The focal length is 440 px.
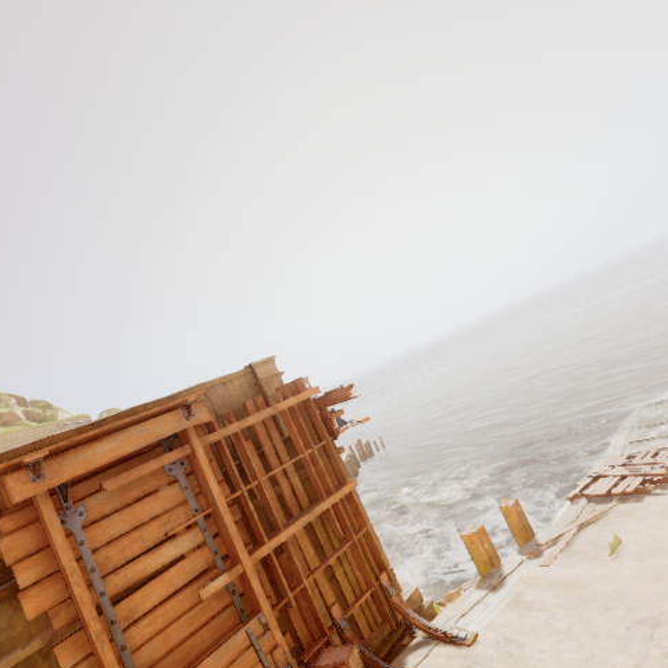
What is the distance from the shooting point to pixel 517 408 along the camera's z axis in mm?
36155

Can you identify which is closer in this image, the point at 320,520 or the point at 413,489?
the point at 320,520

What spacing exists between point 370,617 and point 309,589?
1.63 m

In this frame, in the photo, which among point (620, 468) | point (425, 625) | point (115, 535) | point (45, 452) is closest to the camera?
point (45, 452)

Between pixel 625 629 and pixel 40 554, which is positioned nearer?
pixel 40 554

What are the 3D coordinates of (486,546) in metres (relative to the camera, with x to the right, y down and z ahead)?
(3.27, 4.65, 9.63)

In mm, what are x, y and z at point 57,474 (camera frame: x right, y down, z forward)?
(-3240, 1655, 4829)

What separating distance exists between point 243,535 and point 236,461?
1.19 metres

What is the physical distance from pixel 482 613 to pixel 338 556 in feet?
8.89

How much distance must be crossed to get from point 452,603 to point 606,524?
4.81m

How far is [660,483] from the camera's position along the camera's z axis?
41.7 ft

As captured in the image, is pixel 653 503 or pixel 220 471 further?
pixel 653 503

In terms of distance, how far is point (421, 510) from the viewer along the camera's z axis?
21.2 m

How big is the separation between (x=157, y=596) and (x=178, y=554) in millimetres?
553

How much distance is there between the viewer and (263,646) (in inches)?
228

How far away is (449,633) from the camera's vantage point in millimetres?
7055

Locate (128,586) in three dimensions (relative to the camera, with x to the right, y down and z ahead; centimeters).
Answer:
(-261, 322, 521)

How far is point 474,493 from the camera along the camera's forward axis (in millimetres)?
20631

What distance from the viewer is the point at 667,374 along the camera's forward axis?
28.7m

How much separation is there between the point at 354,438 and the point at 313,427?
51576 millimetres

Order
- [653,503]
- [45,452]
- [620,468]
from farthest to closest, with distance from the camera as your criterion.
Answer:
[620,468] > [653,503] > [45,452]

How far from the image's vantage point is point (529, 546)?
34.0ft

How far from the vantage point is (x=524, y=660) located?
6094 mm
